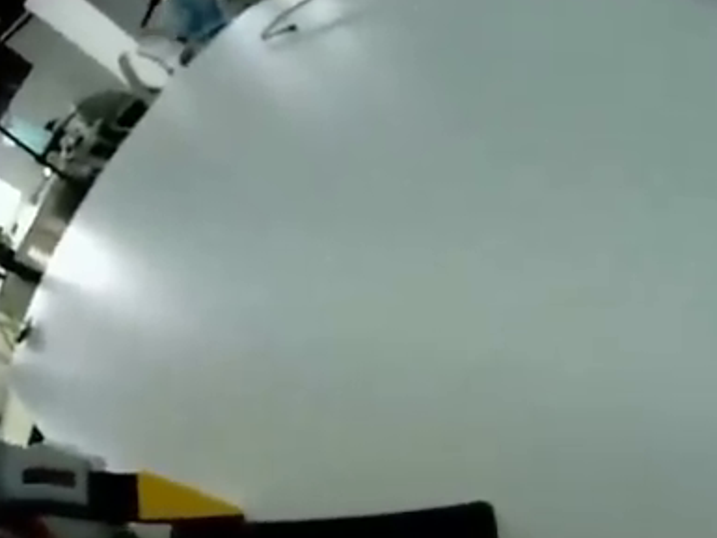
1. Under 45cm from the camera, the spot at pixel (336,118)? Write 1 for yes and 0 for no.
1
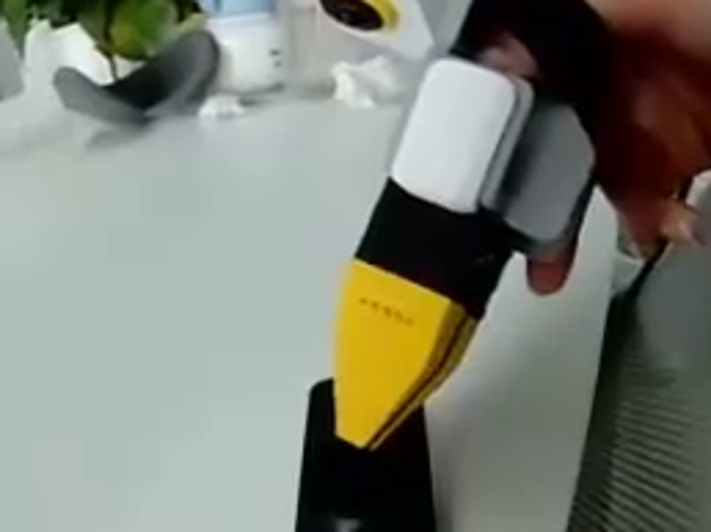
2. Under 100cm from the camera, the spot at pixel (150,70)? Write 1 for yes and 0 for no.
1
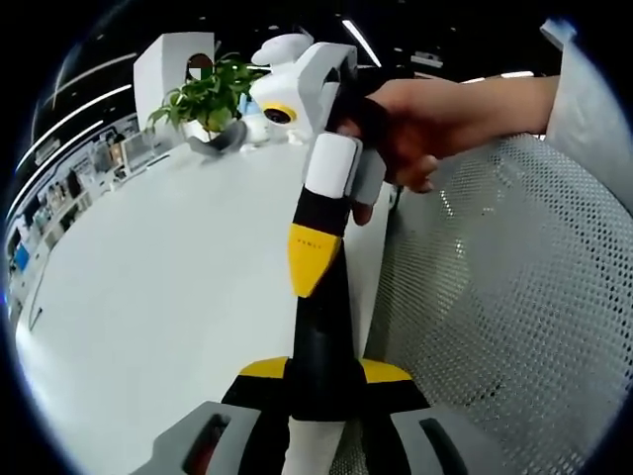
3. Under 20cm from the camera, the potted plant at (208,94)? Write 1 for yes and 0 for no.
0
